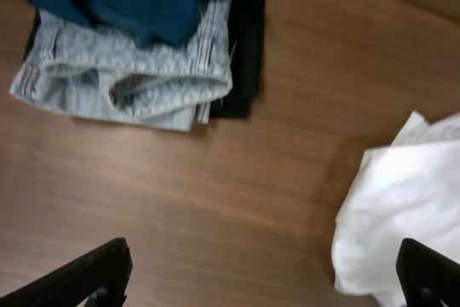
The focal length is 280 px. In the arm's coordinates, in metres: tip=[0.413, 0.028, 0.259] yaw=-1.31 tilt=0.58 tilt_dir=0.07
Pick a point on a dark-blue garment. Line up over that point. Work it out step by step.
Dark-blue garment: at (139, 13)
Where the gripper would land: (238, 203)
Offset right in the picture ≈ -0.105 m
Offset up in the picture ≈ 0.187 m
Picture right, in the arm's axes = (cos(yaw), sin(yaw)) = (cos(-1.31), sin(-1.31)) = (0.258, -0.966)
Picture up, in the arm's axes = (-sin(yaw), cos(yaw)) = (0.966, 0.258)
Move = offset right × picture right + offset up × picture up = -0.105 × (0.258, -0.966) + 0.187 × (0.966, 0.258) = (0.154, 0.150) m
New position = tip + move = (0.413, 0.028) + (0.154, 0.150) = (0.567, 0.178) m
Length of the move = √(0.154² + 0.150²) = 0.215 m
Lined up to begin with (within 0.02 m)? 0.215 ≥ 0.02, so no
